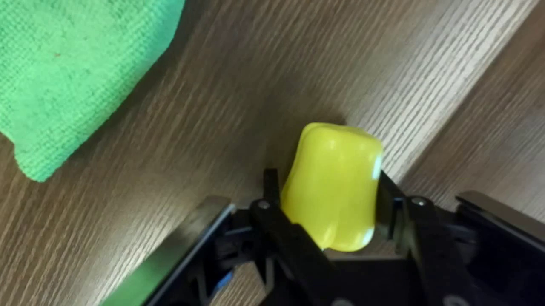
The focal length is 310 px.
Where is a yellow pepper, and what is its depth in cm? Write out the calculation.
Location: (334, 187)
Endpoints: (286, 181), (377, 193)
Size in pixels = √((377 − 286)² + (193 − 181)²) = 92 px
True size ≈ 4.3 cm
Distance = focal length × true size ÷ size in pixels = 310 × 4.3 ÷ 92 = 14.5 cm
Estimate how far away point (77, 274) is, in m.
0.18
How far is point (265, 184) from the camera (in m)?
0.14
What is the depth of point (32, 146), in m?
0.13
